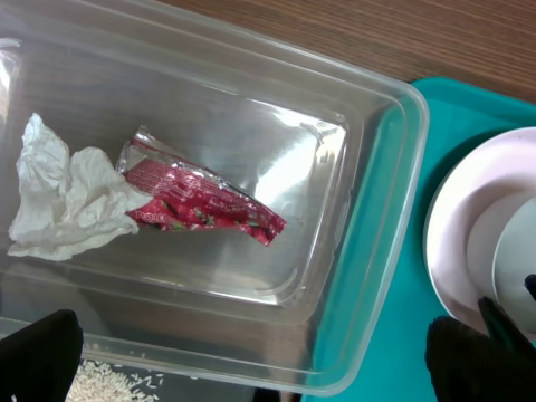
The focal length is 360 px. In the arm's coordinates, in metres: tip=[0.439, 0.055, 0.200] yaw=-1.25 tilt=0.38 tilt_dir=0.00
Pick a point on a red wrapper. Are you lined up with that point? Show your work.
Red wrapper: at (199, 202)
Spot straight below the gripper: (224, 226)
Error right in the picture ≈ -0.018 m
Error up in the picture ≈ 0.018 m
Picture right, in the arm's axes = (cos(yaw), sin(yaw)) = (cos(-1.25), sin(-1.25)) = (0.315, -0.949)
Picture up, in the arm's axes = (-sin(yaw), cos(yaw)) = (0.949, 0.315)
Move = error right × picture right + error up × picture up = -0.018 × (0.315, -0.949) + 0.018 × (0.949, 0.315) = (0.011, 0.023) m
Target = tip + move = (0.439, 0.055) + (0.011, 0.023) = (0.450, 0.078) m
Distance to move = √(0.011² + 0.023²) = 0.025 m
Lined up (within 0.02 m)? 0.025 ≥ 0.02, so no
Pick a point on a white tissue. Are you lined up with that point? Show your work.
White tissue: at (79, 197)
Spot straight below the gripper: (224, 226)
Error right in the picture ≈ -0.096 m
Error up in the picture ≈ 0.022 m
Picture right, in the arm's axes = (cos(yaw), sin(yaw)) = (cos(-1.25), sin(-1.25)) = (0.315, -0.949)
Picture up, in the arm's axes = (-sin(yaw), cos(yaw)) = (0.949, 0.315)
Move = error right × picture right + error up × picture up = -0.096 × (0.315, -0.949) + 0.022 × (0.949, 0.315) = (-0.009, 0.098) m
Target = tip + move = (0.439, 0.055) + (-0.009, 0.098) = (0.430, 0.153) m
Distance to move = √((-0.009)² + 0.098²) = 0.098 m
Lined up (within 0.02 m)? 0.098 ≥ 0.02, so no
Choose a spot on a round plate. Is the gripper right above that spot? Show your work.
Round plate: at (534, 158)
Spot straight below the gripper: (224, 226)
Error right in the picture ≈ 0.270 m
Error up in the picture ≈ 0.055 m
Picture right, in the arm's axes = (cos(yaw), sin(yaw)) = (cos(-1.25), sin(-1.25)) = (0.315, -0.949)
Picture up, in the arm's axes = (-sin(yaw), cos(yaw)) = (0.949, 0.315)
Move = error right × picture right + error up × picture up = 0.270 × (0.315, -0.949) + 0.055 × (0.949, 0.315) = (0.137, -0.239) m
Target = tip + move = (0.439, 0.055) + (0.137, -0.239) = (0.576, -0.184) m
Distance to move = √(0.137² + (-0.239)²) = 0.275 m
Lined up (within 0.02 m)? 0.275 ≥ 0.02, so no
